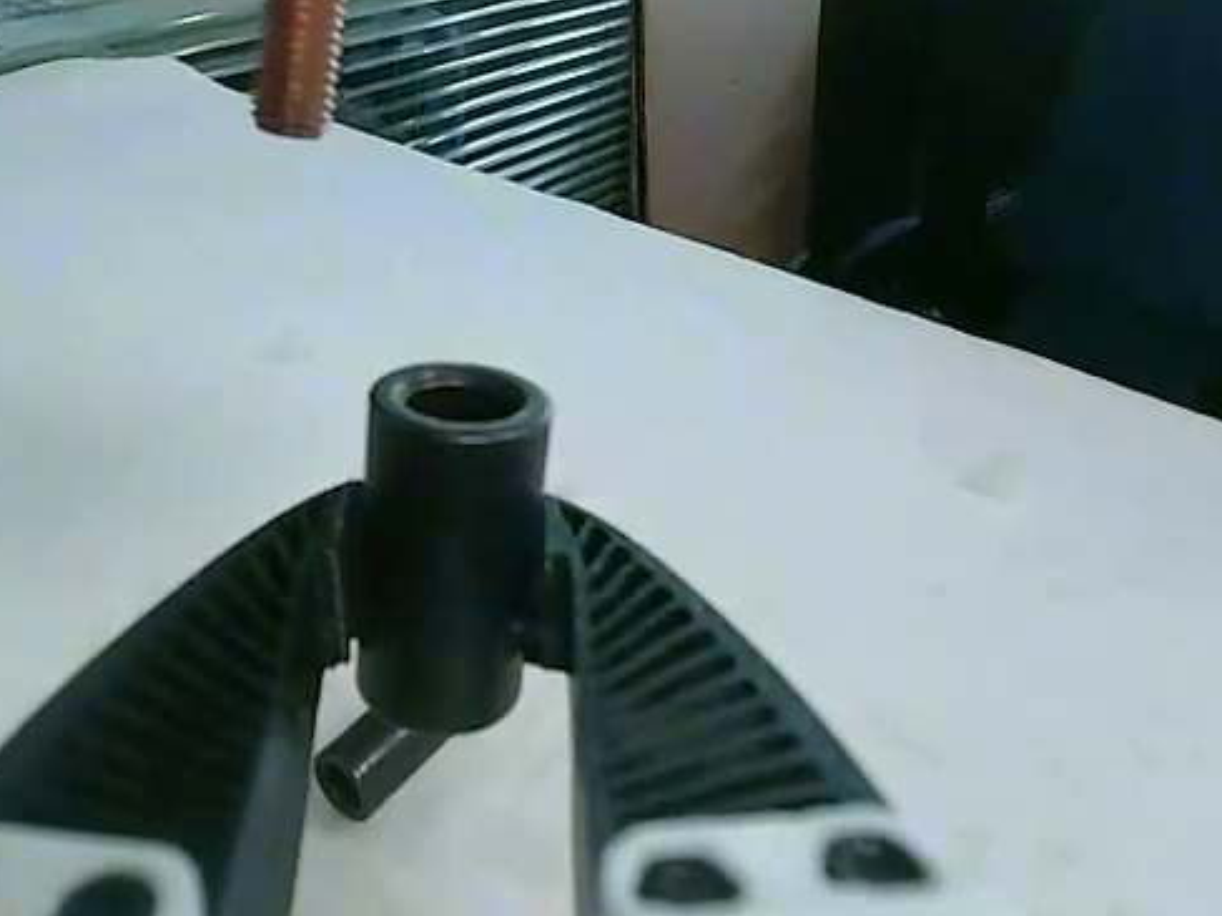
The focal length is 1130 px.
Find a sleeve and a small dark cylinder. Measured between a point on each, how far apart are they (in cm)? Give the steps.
Sleeve: pixel (457, 533), depth ≈ 12.5 cm
Small dark cylinder: pixel (372, 766), depth ≈ 26.1 cm
Gap across the image ≈ 8.1 cm
Depth gap = 26.1 − 12.5 = 13.6 cm
Total distance = √(gap across the image² + depth gap²) = √(8.1² + 13.6²) = 15.8 cm
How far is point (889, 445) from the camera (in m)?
0.399
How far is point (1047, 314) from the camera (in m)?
0.684
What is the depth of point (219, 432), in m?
0.382
